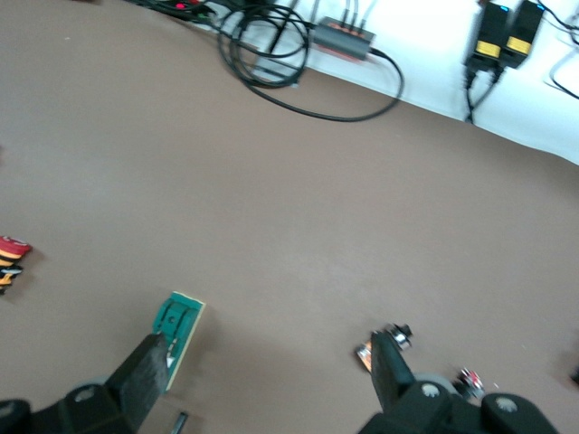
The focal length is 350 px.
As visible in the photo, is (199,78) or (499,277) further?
(199,78)

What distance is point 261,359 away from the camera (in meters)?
0.470

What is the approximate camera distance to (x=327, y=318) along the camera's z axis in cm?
48.2

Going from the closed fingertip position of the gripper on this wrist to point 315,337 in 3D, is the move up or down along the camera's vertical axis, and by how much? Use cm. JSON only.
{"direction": "down", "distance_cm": 10.3}

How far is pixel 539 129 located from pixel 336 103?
32.5cm

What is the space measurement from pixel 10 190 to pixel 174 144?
25.3 centimetres

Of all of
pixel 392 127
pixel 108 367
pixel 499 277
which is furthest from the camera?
pixel 392 127

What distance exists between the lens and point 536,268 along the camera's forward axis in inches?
19.69

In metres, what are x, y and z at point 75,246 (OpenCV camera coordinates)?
(-0.312, 0.040, 0.501)

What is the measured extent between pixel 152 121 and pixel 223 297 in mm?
295

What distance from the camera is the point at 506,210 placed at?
0.519 metres

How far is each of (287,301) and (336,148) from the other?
240mm

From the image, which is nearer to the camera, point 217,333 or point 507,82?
point 217,333

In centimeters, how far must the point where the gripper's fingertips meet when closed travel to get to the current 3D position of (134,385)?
6.3

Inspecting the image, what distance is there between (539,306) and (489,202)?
161 mm

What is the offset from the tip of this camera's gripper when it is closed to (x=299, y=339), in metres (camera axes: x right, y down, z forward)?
(0.022, 0.105, 0.312)

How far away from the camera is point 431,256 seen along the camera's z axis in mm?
503

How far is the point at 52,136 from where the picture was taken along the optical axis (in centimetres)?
54.1

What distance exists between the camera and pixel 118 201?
1.696 feet

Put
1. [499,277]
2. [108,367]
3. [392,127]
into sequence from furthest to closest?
[392,127] → [499,277] → [108,367]

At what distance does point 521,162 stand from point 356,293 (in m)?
0.330

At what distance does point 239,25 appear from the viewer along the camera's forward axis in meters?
0.573

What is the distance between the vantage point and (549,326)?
48.2 cm

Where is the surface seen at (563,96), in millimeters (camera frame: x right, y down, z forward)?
(440, -198, 563)

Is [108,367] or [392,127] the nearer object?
[108,367]

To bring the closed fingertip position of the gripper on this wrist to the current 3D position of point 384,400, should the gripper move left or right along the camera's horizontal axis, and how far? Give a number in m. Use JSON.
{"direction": "right", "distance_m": 0.045}

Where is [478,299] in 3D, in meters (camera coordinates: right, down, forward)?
(0.262, 0.115, 0.489)
